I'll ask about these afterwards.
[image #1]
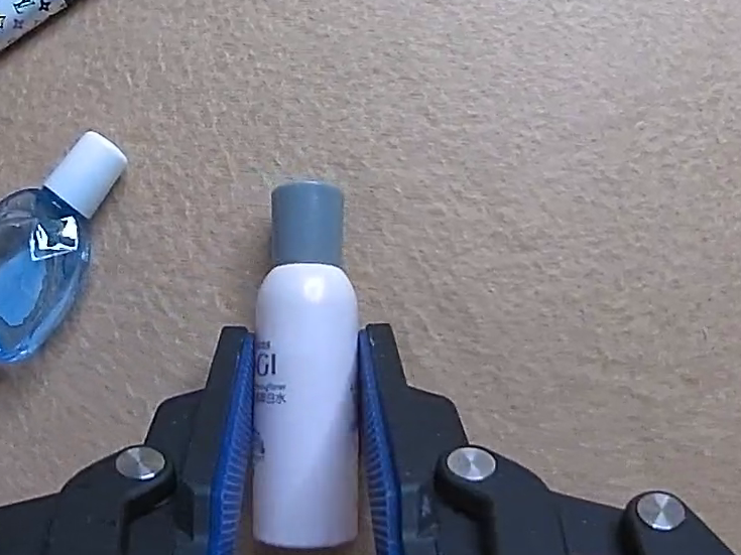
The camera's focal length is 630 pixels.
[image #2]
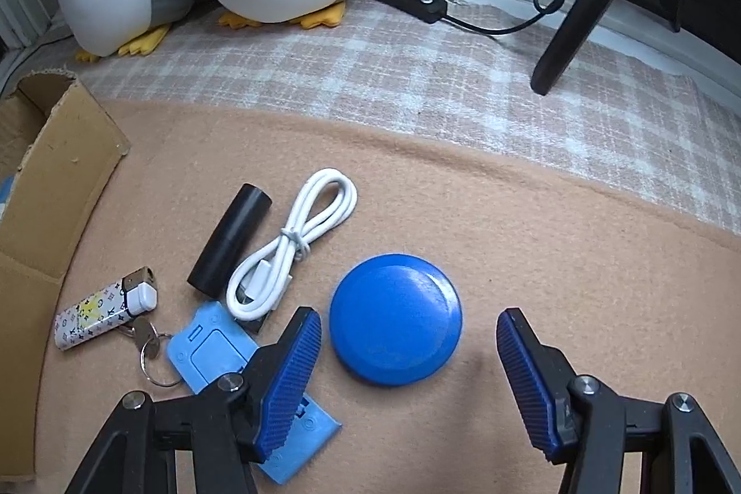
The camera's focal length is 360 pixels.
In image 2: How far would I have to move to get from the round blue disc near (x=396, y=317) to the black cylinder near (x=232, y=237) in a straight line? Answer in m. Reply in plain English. ~0.076 m
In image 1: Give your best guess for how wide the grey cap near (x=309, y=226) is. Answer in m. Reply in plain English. Roughly 0.014 m.
